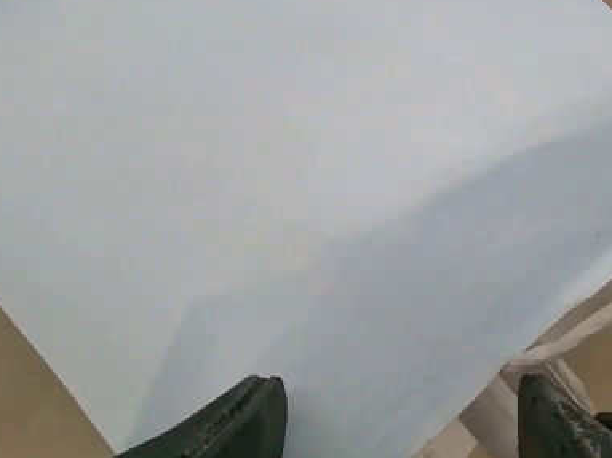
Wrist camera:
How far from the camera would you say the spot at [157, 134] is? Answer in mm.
214
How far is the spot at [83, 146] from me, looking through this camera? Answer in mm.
218
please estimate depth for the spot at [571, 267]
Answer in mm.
150
